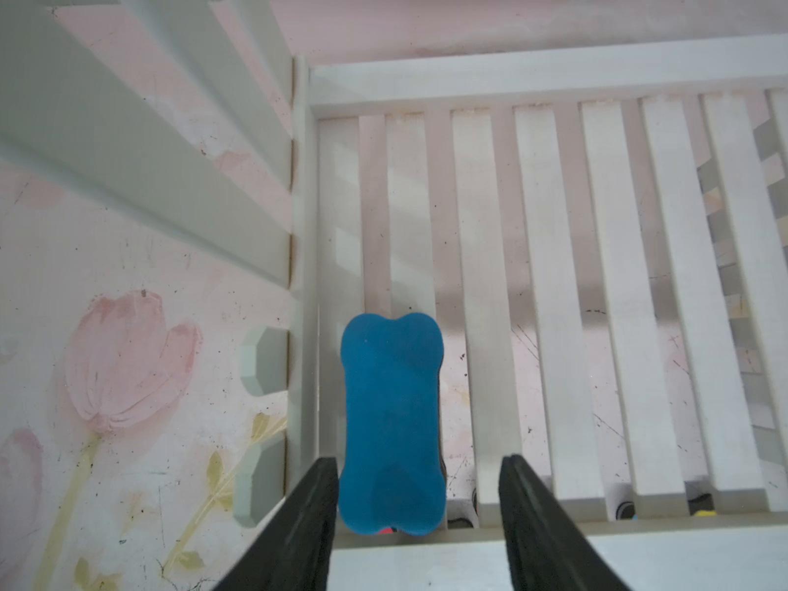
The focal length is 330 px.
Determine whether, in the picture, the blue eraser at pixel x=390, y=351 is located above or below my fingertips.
In the picture, the blue eraser at pixel x=390, y=351 is above the fingertips.

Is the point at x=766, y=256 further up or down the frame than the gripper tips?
In the frame, the point at x=766, y=256 appears further up.

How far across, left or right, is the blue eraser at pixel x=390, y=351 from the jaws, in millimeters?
10 millimeters to the left or so.

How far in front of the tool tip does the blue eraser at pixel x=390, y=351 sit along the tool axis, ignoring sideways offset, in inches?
1.4 inches from the fingertips.

